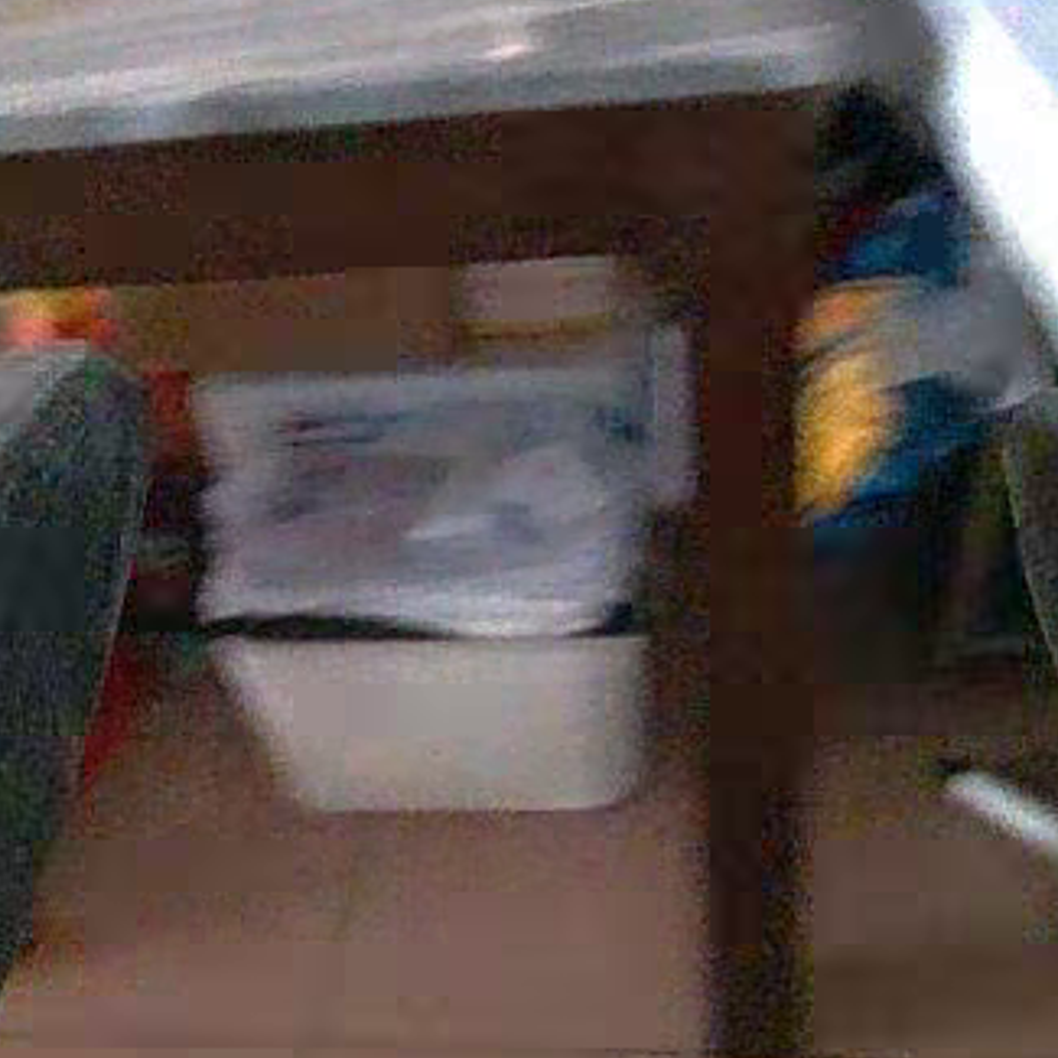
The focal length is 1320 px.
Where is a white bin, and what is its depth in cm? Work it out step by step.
Location: (424, 721)
Endpoints: (255, 722), (646, 722)
Apparent size = 646 − 255 = 391 px
Actual size ≈ 31.3 cm
Distance = focal length × actual size ÷ apparent size = 1320 × 31.3 ÷ 391 = 105.7 cm
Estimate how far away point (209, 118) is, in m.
0.50
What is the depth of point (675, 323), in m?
0.57
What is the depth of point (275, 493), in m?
1.07
